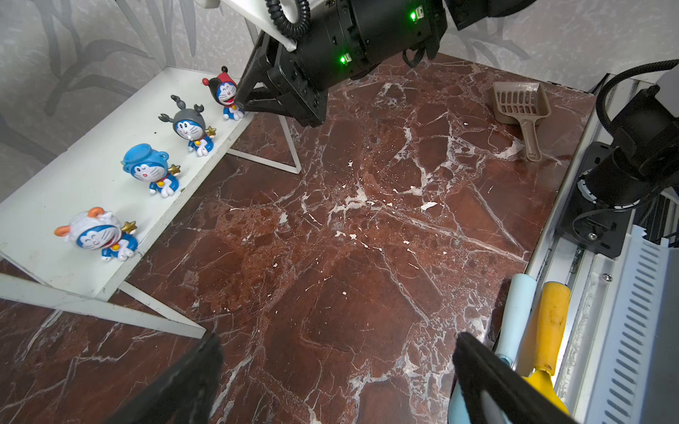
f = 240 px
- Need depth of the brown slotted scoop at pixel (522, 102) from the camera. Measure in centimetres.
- Its depth is about 47.4 centimetres.
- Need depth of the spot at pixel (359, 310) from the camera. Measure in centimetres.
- Its depth is about 32.3 centimetres.
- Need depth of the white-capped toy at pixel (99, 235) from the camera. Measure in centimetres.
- Its depth is about 18.3 centimetres.
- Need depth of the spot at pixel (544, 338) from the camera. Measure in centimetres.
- Its depth is about 26.3 centimetres.
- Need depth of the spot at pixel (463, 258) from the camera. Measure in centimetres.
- Its depth is about 34.3 centimetres.
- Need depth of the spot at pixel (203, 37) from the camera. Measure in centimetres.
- Its depth is about 55.3 centimetres.
